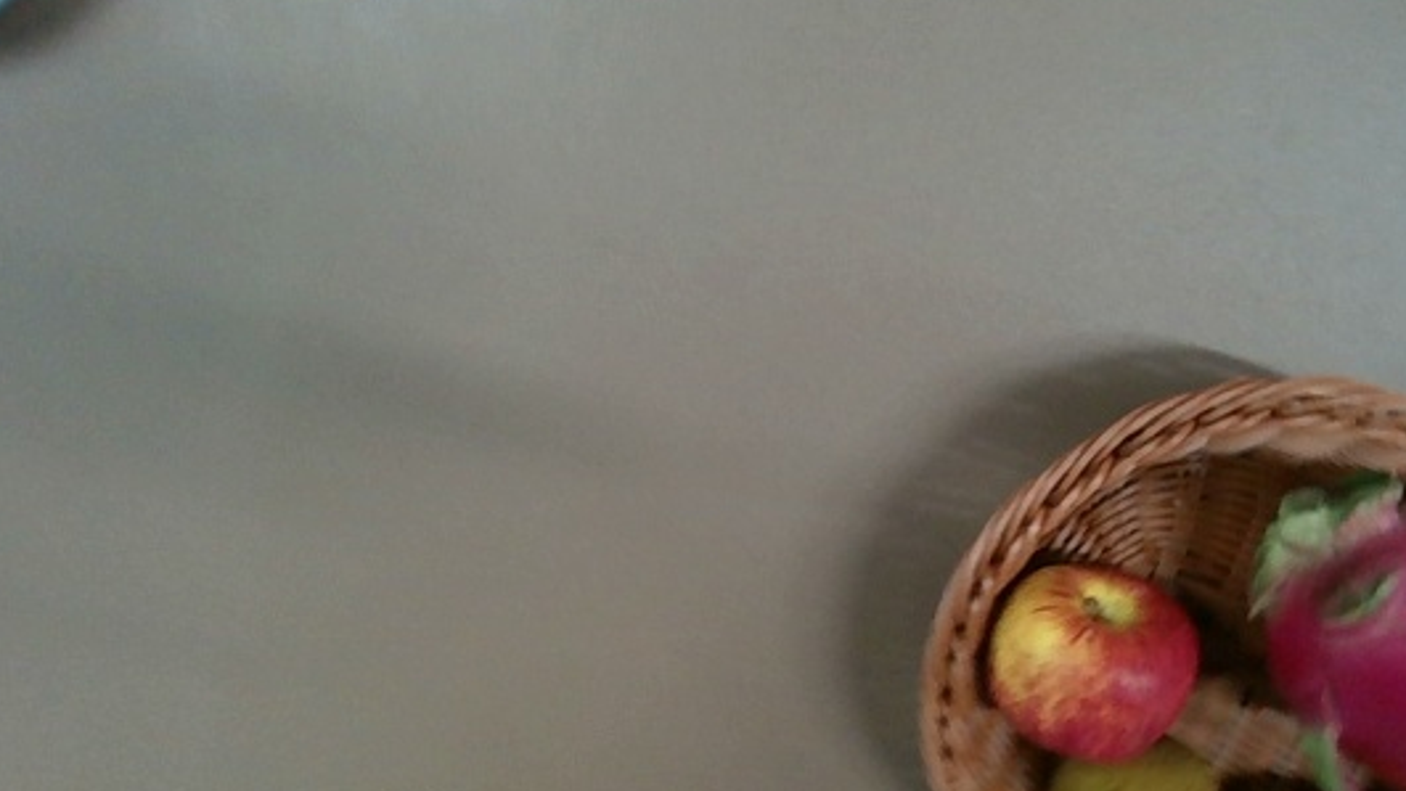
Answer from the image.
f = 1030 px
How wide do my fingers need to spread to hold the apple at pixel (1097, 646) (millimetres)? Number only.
70
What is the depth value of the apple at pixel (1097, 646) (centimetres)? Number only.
35.3
